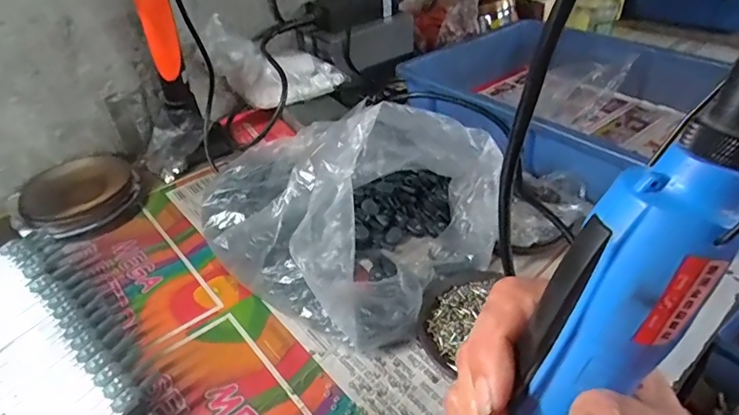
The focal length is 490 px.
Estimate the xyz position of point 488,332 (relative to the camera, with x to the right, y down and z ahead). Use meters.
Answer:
(0.040, 0.042, 0.165)

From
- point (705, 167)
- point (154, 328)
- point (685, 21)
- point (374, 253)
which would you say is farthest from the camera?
point (685, 21)

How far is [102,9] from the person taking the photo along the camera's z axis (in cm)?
56.6

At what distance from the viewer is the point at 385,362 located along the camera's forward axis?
37.5 centimetres

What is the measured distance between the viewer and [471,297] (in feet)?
1.312

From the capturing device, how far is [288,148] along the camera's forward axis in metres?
0.534

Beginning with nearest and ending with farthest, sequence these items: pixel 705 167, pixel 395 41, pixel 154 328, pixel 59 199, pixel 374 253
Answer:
1. pixel 705 167
2. pixel 154 328
3. pixel 374 253
4. pixel 59 199
5. pixel 395 41

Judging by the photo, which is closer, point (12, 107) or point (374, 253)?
point (374, 253)

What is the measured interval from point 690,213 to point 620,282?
2.5 centimetres

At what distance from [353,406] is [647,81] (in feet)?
2.150

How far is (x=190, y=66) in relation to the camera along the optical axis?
662mm

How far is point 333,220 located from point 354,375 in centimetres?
12.4

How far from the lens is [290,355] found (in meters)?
0.386

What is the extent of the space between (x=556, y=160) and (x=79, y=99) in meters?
0.558

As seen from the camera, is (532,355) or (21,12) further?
(21,12)

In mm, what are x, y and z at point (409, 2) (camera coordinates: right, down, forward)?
(75, -386, 920)

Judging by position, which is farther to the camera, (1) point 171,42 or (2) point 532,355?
(1) point 171,42

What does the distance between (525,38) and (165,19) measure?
57.2 centimetres

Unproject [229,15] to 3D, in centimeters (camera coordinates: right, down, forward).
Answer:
(-19.2, -26.4, 67.0)

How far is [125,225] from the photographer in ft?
1.765

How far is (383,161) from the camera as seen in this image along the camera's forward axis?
1.639 ft

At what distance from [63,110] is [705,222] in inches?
25.65

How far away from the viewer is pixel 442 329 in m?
0.376
